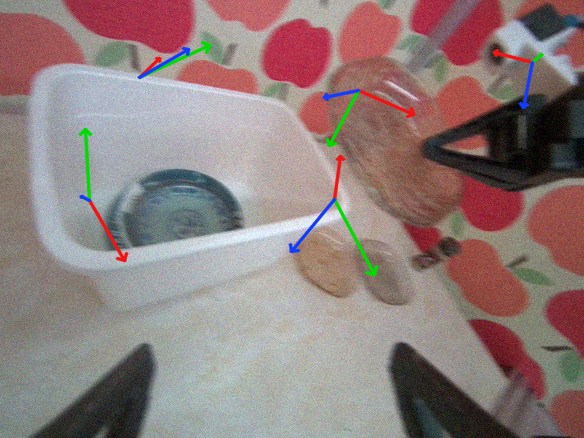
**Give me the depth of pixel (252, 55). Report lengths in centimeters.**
Approximately 51.8 cm

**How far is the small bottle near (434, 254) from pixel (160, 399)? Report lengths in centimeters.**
Approximately 60.9 cm

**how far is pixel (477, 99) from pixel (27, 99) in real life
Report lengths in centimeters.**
Approximately 96.0 cm

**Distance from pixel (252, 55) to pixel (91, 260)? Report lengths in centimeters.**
Approximately 51.0 cm

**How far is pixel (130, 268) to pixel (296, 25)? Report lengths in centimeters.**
Approximately 55.4 cm

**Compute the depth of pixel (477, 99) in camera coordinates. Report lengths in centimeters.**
Approximately 64.5 cm

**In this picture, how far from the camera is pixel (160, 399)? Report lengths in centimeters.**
Approximately 27.6 cm

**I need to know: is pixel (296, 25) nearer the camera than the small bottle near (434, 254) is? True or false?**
True

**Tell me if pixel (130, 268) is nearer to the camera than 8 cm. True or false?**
False

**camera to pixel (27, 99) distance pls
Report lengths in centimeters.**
Approximately 38.7 cm

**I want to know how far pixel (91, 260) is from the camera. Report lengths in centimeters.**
Approximately 16.0 cm

